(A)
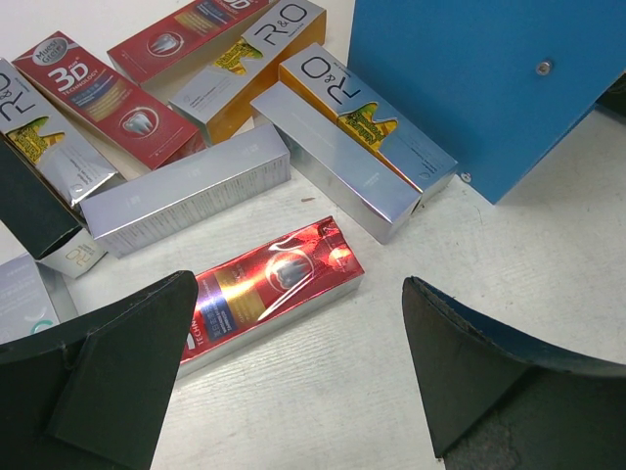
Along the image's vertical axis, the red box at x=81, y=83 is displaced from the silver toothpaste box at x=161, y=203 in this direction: up.
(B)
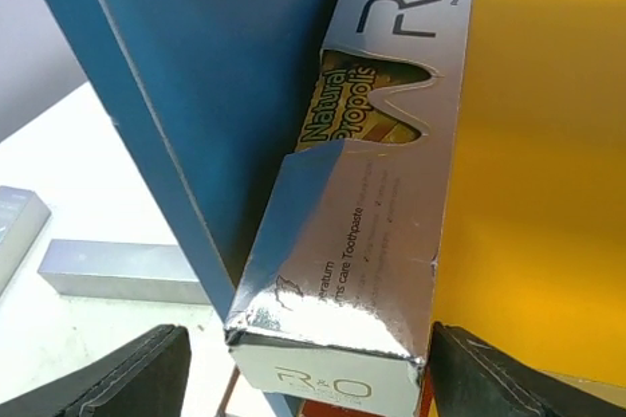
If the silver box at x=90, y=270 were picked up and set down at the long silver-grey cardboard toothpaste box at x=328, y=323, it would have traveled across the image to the right.
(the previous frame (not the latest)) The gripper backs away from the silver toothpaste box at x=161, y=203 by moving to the right.
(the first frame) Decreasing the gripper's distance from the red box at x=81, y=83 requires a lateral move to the left.
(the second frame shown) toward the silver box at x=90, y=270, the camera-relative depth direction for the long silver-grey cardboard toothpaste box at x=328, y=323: farther
